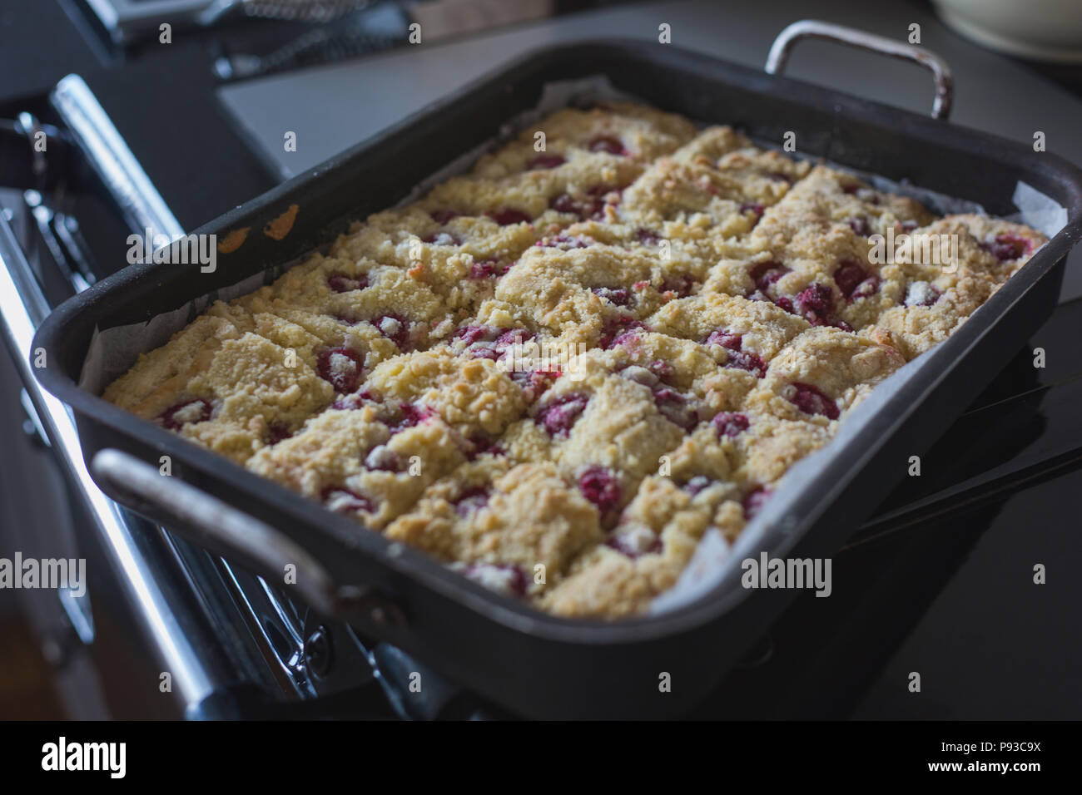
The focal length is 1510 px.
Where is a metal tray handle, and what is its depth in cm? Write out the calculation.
Location: (235, 535)
Edge pixels: (92, 460), (404, 622)
Size in the image = √((404 − 92)² + (622 − 460)²) = 352 px
Actual size ≈ 11.0 cm
Distance from the camera = focal length × actual size / size in the image = 1510 × 11.0 / 352 = 47.2 cm
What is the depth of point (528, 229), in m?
0.64
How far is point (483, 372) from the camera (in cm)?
56.7
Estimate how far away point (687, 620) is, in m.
0.45
